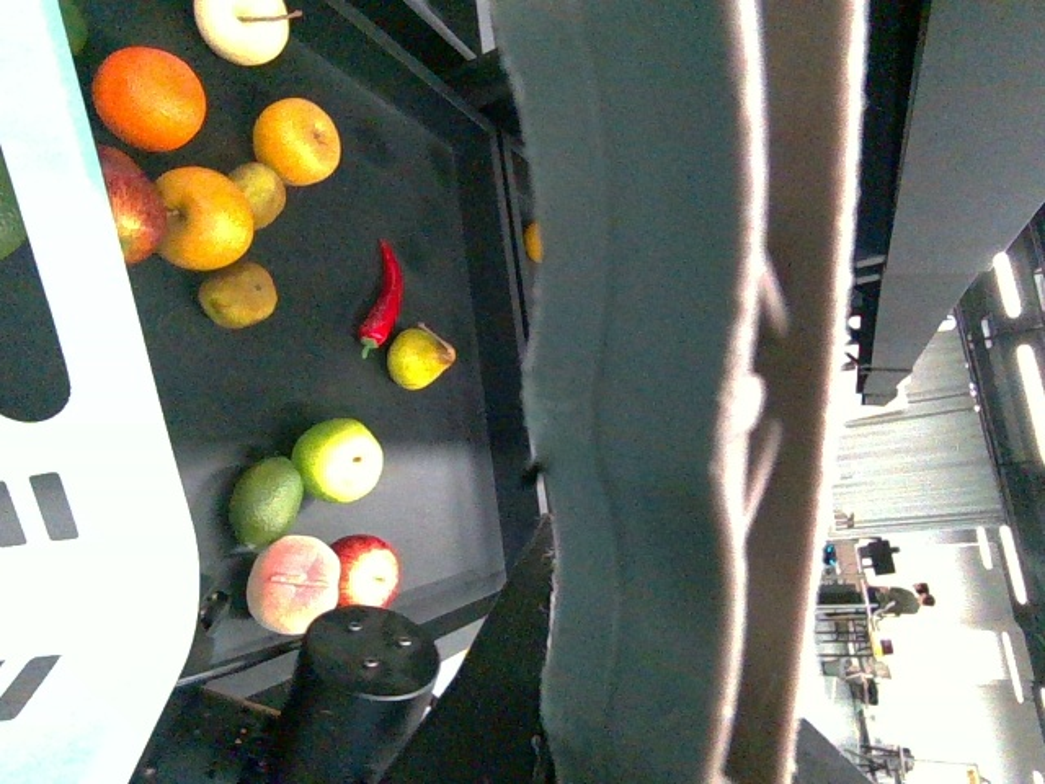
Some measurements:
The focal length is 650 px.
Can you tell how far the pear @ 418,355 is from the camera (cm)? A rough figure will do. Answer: about 75 cm
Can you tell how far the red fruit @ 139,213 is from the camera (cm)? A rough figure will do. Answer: about 44 cm
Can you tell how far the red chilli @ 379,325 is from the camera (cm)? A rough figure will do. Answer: about 72 cm
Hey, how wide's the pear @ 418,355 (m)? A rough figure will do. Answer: about 0.07 m
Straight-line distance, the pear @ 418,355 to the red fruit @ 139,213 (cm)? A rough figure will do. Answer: about 35 cm
